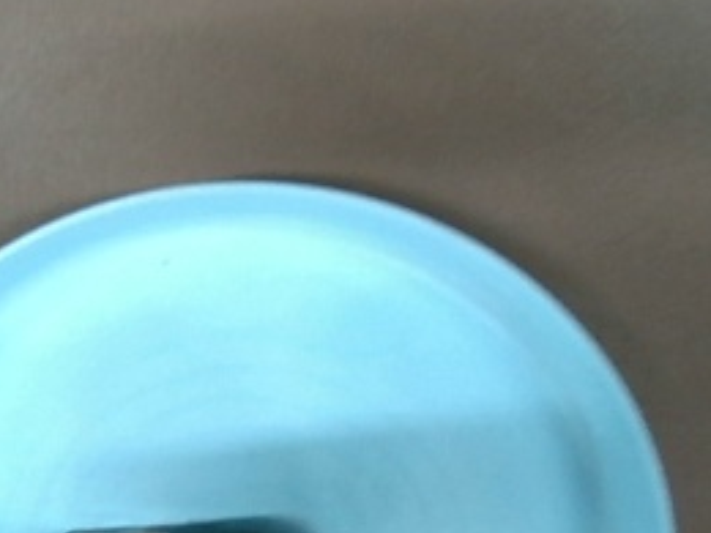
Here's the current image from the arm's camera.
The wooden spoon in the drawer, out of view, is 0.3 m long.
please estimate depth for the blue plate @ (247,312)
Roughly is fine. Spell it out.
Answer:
Two hundred twenty-five millimetres
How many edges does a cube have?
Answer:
Twelve edges
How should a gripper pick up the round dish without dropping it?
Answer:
Pinch it firmly but gently by the rim and keep it level while lifting.
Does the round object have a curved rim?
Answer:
Yes, it has a curved rim running around its edge.
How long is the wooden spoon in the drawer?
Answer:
The wooden spoon is 0.3 m long.
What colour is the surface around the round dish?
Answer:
The surface around it is brown.
